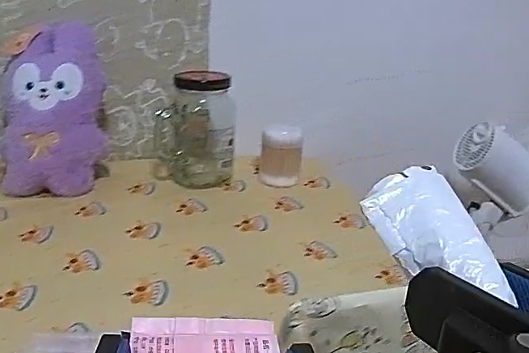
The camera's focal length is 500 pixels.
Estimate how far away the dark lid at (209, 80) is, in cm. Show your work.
Physical size: about 7.1 cm
Edges: (173, 80), (230, 80)
Size in the image = 230 - 173 = 57 px
Depth = focal length * physical size / size in the image = 500 * 7.1 / 57 = 62.3 cm
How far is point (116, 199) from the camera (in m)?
0.612
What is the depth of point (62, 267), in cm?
46.7
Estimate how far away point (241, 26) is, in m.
0.682
